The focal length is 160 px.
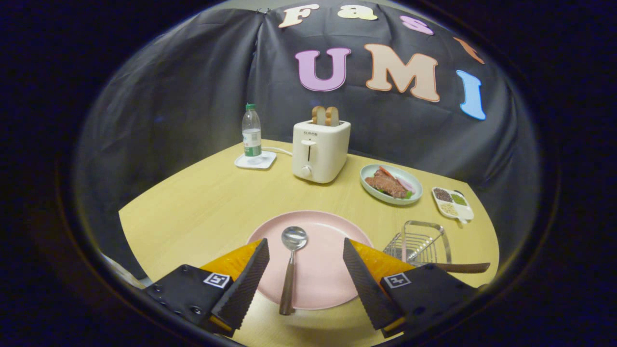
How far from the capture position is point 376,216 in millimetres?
327

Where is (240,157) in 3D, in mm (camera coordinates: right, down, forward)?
(-279, -102, 576)

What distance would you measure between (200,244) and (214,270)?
0.232 metres

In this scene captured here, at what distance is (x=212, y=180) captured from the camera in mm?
436

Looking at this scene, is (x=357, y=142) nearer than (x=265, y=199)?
No

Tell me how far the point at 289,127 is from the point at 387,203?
24.97 inches

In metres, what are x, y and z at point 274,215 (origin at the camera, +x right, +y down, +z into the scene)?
(-0.081, 0.089, 0.327)

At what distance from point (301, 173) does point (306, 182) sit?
0.110ft

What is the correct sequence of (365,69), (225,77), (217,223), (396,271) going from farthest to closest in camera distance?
1. (225,77)
2. (365,69)
3. (217,223)
4. (396,271)

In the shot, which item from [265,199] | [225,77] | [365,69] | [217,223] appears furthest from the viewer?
[225,77]

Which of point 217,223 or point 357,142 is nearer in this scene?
point 217,223

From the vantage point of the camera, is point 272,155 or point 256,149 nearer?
point 256,149

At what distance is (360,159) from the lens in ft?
2.037

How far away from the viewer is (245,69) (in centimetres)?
63.2

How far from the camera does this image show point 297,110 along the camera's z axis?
707 millimetres

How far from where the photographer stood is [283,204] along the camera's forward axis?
0.363 m

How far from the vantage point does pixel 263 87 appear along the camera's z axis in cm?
69.6

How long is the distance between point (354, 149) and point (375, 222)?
1.583 feet

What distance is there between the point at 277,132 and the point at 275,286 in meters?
0.811

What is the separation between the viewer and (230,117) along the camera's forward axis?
0.762 metres

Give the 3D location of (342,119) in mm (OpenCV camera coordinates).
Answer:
(141, -310, 649)

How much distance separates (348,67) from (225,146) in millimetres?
819

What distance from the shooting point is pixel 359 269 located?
90mm
